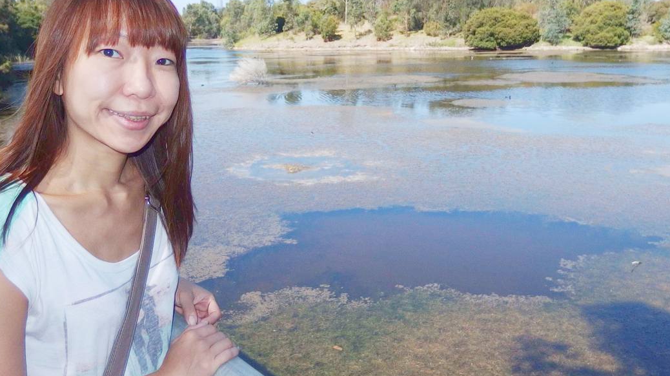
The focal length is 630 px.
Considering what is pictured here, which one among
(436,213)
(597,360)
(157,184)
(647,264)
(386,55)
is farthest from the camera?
(386,55)

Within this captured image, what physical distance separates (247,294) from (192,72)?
28.9m

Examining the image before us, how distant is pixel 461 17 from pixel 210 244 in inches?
2506

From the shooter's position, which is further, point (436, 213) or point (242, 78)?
point (242, 78)

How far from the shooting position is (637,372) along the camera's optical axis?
4345mm

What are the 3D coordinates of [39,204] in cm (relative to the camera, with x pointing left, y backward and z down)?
(54, -113, 3)

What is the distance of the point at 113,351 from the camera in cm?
121

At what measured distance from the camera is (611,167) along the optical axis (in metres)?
9.65

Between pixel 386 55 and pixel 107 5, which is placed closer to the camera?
pixel 107 5

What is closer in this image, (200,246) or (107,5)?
(107,5)

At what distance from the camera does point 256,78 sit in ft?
81.3

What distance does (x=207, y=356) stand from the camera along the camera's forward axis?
116 centimetres

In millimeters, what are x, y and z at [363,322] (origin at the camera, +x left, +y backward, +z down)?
(-226, -4990, 1070)

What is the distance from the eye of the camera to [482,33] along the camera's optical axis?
56.4 m

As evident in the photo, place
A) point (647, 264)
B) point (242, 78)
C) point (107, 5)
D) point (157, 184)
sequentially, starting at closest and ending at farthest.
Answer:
point (107, 5), point (157, 184), point (647, 264), point (242, 78)

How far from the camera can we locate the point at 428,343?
15.4ft

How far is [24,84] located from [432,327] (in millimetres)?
27390

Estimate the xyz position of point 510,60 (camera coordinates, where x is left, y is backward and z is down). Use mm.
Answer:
(-10669, -38514, -7755)

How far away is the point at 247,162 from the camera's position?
10293 mm

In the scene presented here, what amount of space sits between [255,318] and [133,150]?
394 centimetres

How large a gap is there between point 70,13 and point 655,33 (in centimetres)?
6548

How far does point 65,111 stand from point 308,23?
78769 mm

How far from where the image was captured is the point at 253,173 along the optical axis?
9.54 m
